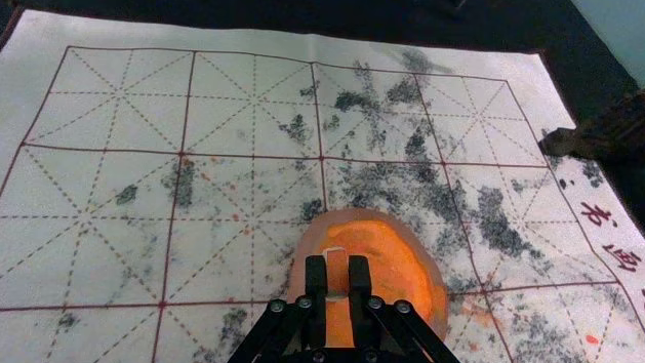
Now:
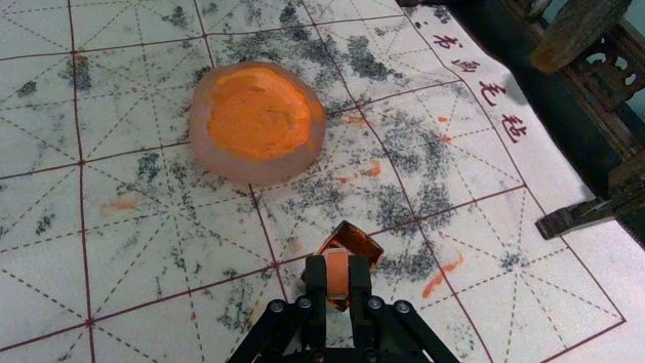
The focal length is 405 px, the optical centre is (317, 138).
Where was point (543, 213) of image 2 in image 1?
out of view
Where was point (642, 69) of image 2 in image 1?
out of view
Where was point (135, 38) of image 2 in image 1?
[247, 147]
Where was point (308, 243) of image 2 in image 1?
out of view
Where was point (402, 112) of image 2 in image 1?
[540, 316]
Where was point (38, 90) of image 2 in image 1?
[137, 199]
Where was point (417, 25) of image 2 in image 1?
[562, 183]
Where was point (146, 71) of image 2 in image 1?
[251, 193]
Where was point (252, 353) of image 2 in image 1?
on the gripper
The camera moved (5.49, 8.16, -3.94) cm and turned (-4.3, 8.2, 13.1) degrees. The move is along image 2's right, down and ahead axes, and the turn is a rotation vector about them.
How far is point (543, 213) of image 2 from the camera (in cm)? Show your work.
Same point in image 1: out of view, so can't triangulate
Estimated depth ~ 29.0 cm
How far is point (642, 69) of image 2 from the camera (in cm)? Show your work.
Same point in image 1: out of view, so can't triangulate
Estimated depth ~ 25.0 cm
